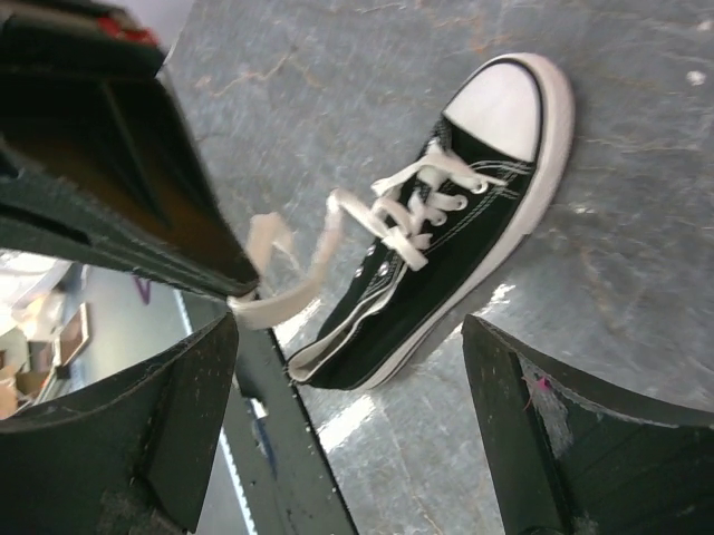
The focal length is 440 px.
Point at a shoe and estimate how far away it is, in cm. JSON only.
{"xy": [454, 212], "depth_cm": 27.0}
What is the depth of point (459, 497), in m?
0.28
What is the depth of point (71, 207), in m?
0.12
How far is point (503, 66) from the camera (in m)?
0.25
